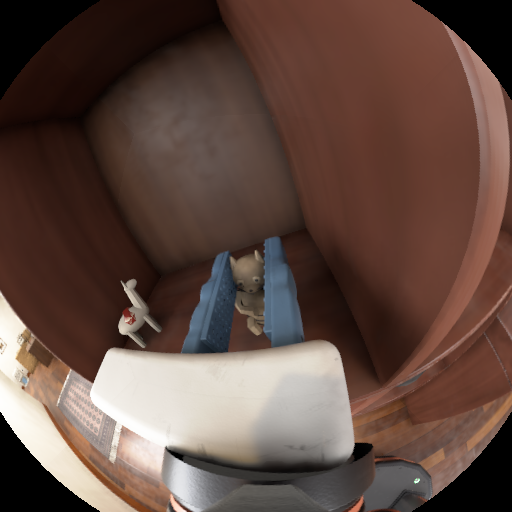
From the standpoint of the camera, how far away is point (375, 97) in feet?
0.097

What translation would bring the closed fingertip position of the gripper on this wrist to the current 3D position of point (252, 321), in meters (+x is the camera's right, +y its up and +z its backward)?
(-0.012, -0.056, -0.001)

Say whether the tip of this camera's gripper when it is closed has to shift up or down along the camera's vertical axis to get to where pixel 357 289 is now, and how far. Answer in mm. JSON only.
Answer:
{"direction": "down", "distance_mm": 28}

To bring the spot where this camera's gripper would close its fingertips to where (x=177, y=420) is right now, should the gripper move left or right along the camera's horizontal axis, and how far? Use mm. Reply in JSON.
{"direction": "left", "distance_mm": 35}

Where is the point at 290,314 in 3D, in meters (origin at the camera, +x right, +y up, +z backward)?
(0.014, -0.024, -0.071)

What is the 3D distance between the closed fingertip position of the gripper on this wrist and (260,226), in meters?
0.167

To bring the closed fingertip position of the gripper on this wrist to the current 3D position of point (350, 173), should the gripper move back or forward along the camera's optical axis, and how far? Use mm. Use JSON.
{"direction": "back", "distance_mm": 64}

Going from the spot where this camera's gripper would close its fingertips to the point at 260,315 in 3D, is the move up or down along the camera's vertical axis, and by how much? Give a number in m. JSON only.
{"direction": "down", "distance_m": 0.049}

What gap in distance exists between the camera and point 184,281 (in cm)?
29.7

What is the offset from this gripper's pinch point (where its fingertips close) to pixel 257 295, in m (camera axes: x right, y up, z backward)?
(-0.008, -0.032, 0.010)

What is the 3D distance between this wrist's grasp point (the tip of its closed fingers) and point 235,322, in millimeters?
96

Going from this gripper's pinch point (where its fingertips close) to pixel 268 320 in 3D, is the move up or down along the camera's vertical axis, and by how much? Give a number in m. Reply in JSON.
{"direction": "down", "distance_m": 0.031}

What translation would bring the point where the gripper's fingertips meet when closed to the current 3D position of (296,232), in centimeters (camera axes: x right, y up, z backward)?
(5.9, 3.6, -16.0)

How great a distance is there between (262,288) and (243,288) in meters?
0.014

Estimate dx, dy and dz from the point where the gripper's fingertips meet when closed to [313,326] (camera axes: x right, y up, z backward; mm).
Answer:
(42, -67, -12)

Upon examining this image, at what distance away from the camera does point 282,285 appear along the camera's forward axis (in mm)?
87

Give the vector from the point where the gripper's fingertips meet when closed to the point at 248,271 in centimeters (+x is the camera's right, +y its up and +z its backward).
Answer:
(-1.4, -1.4, 2.1)

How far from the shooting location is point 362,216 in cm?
7.7

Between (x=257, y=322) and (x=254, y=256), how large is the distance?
0.059m

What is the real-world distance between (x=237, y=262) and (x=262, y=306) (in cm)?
3.7
